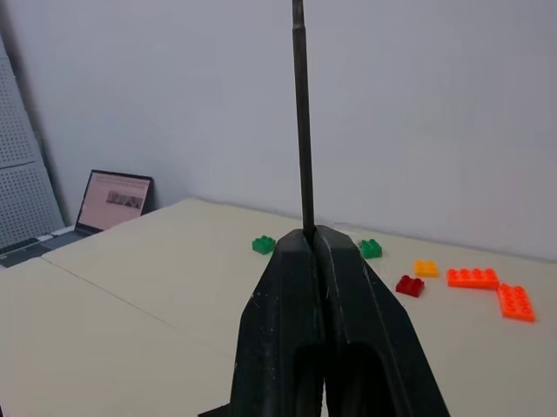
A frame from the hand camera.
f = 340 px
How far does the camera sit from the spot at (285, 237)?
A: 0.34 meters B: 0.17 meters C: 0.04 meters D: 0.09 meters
D

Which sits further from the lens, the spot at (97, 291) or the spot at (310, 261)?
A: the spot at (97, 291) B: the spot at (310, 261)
A

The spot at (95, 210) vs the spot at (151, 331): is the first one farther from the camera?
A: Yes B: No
A

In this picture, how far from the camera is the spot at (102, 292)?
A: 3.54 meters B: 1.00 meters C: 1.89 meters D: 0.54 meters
D

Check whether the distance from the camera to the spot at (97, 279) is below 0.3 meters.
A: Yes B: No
B

